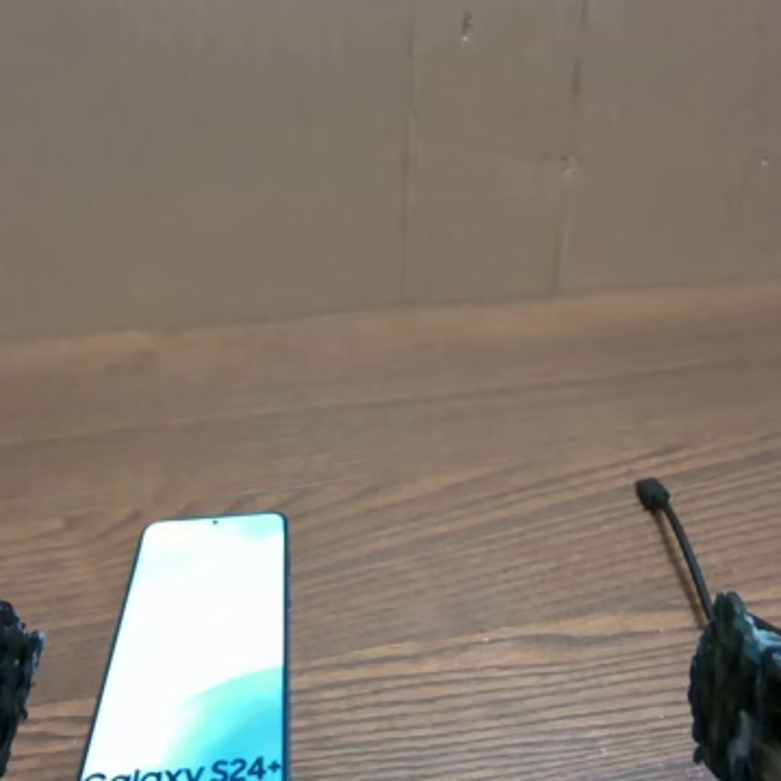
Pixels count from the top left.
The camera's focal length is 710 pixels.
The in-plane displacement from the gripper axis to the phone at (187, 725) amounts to 2.7 inches to the left and 6.2 inches down.
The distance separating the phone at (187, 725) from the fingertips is 8.1 inches.
